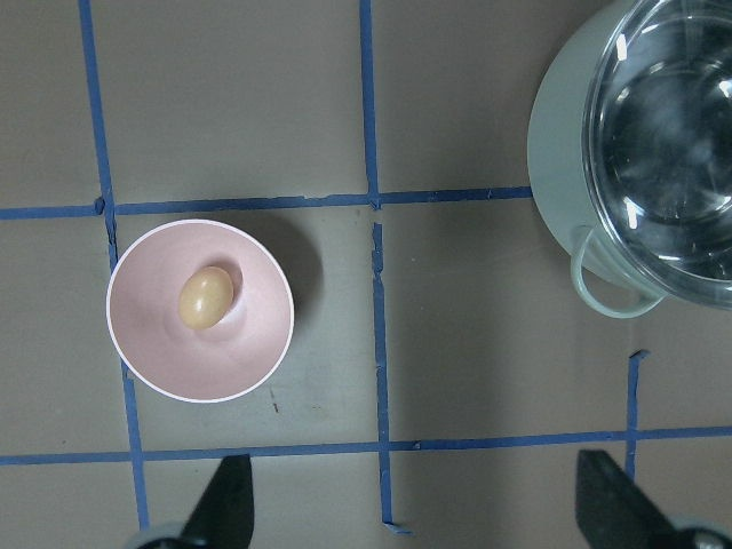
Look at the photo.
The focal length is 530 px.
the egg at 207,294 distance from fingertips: 0.33 metres
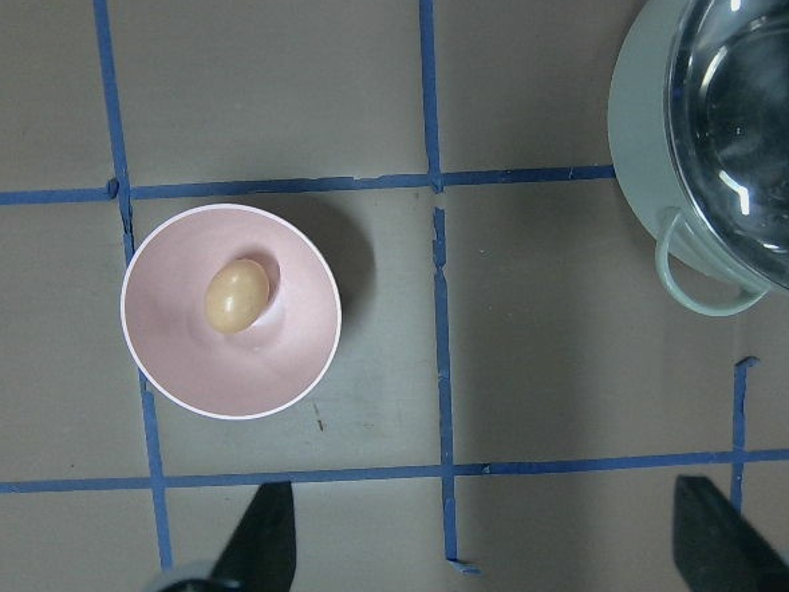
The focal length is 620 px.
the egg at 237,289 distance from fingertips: 0.33 metres
